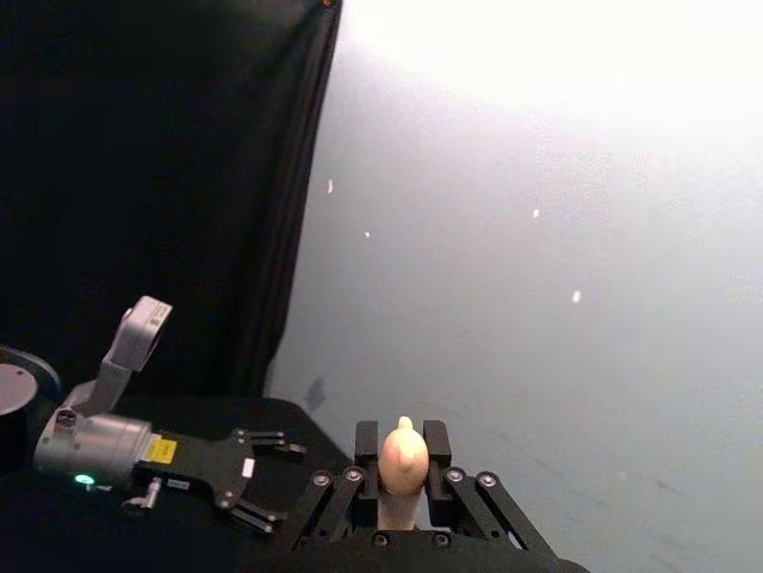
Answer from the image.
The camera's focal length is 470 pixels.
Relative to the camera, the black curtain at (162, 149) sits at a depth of 91.4 centimetres.
